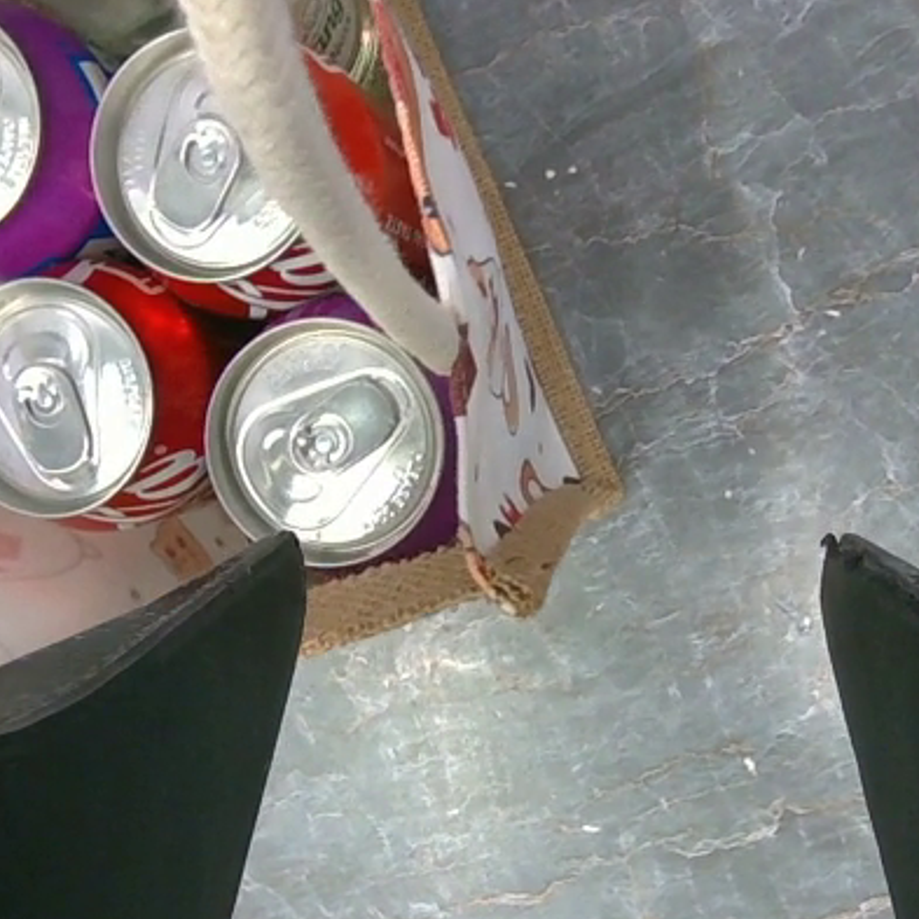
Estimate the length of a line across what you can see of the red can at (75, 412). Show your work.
Physical size ≈ 5.9 cm
Endpoints: (57, 517), (101, 263)
Size in pixels = √((101 - 57)² + (517 - 263)²) = 258 px
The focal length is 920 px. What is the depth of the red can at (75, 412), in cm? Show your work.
Distance from the camera = focal length · physical size / size in pixels = 920 · 5.9 / 258 = 21.0 cm
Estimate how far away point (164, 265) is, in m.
0.198
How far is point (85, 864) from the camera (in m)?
0.088
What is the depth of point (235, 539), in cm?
29.9
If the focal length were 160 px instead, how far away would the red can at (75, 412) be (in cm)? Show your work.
Distance from the camera = focal length · physical size / size in pixels = 160 · 5.9 / 258 = 3.7 cm
